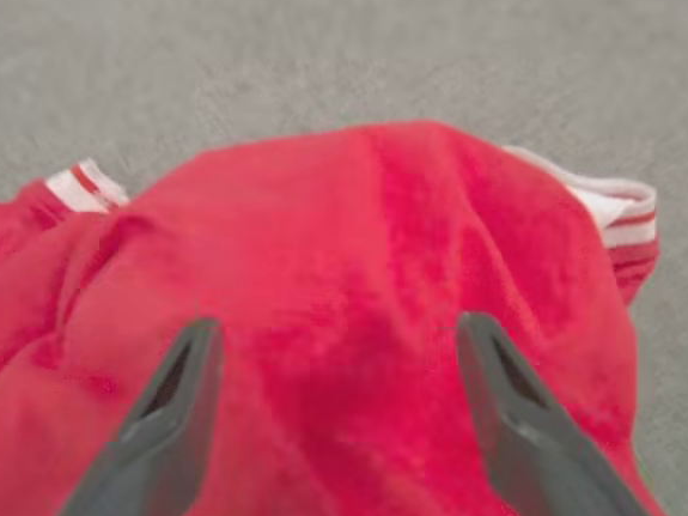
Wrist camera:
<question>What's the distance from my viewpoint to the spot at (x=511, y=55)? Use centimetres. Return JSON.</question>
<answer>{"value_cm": 25.1}</answer>
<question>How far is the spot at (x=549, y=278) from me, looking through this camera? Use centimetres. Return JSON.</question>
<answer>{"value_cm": 14.8}</answer>
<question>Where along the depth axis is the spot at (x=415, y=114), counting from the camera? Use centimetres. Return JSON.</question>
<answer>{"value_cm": 23.4}</answer>
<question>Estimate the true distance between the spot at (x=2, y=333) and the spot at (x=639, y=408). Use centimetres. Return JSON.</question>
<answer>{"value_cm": 20.7}</answer>
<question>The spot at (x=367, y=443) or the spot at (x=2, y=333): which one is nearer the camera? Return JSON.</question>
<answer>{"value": "spot at (x=367, y=443)"}</answer>
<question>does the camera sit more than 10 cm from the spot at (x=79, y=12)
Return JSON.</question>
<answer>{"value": true}</answer>
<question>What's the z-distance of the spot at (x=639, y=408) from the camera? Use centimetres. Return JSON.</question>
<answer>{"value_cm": 20.4}</answer>
